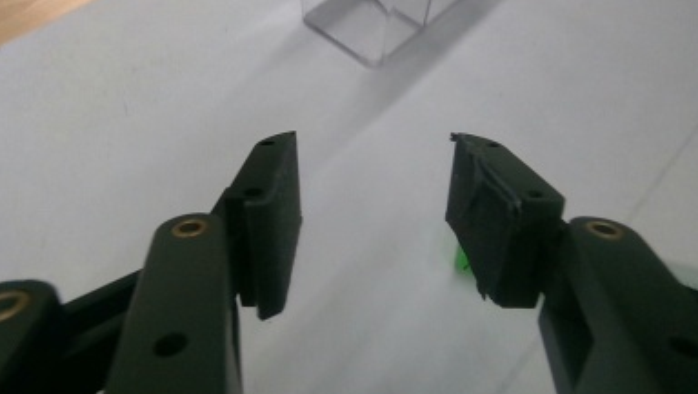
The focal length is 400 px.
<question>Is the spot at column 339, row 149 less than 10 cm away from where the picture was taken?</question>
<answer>nope</answer>
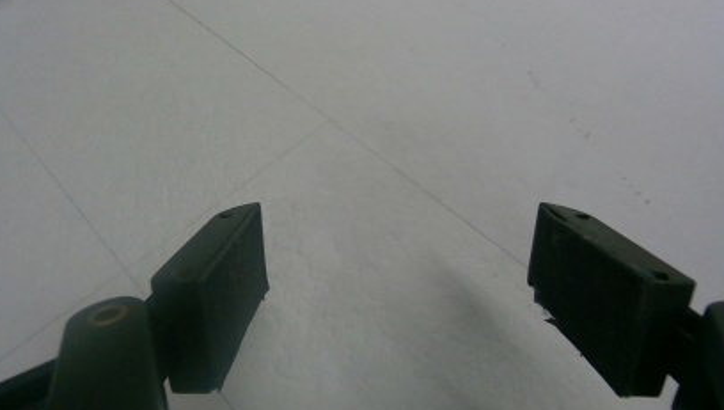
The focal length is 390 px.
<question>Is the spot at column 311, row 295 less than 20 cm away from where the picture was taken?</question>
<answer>yep</answer>
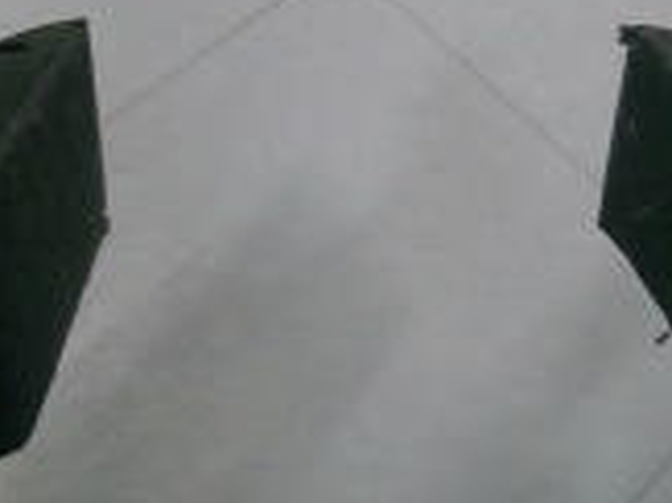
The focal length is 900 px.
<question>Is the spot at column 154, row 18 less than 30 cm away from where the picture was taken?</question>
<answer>yep</answer>
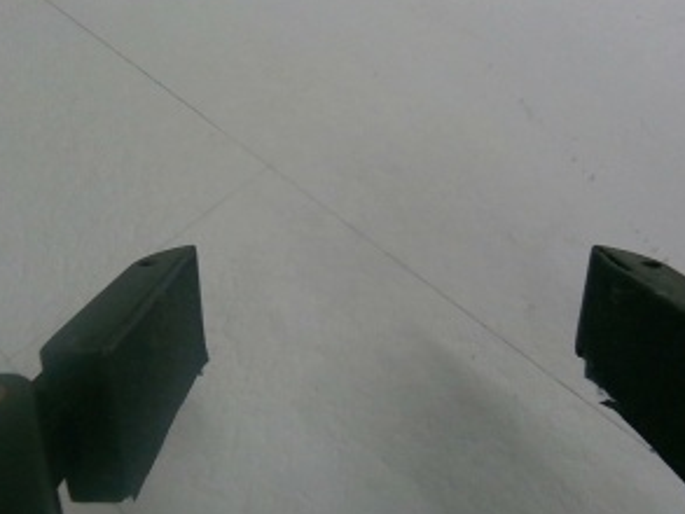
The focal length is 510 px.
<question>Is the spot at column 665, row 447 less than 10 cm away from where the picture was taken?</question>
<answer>yep</answer>
